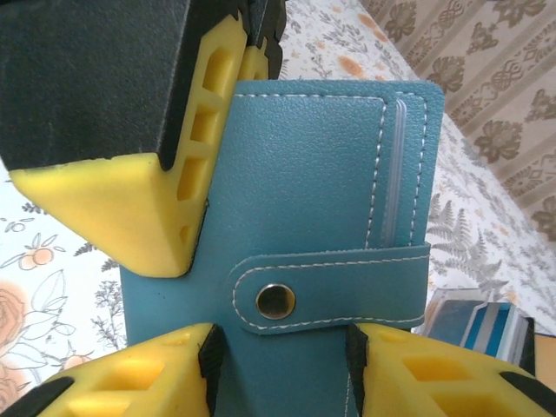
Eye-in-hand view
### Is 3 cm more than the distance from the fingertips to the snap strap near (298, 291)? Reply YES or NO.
YES.

